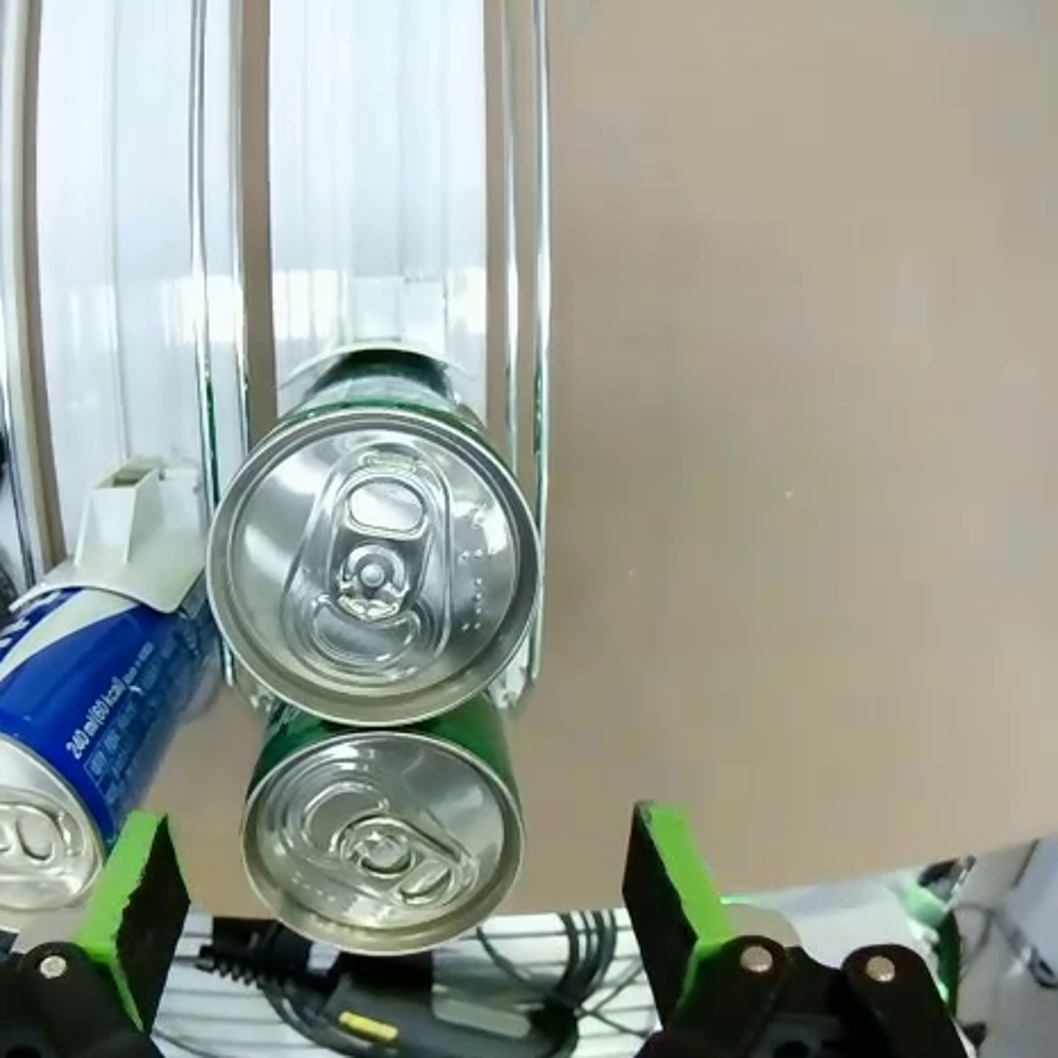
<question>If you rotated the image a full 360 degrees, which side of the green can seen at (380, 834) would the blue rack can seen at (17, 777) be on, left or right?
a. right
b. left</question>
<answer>b.</answer>
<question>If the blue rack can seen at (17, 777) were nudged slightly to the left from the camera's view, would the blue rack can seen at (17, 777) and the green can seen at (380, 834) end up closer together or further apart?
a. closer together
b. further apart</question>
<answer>b.</answer>
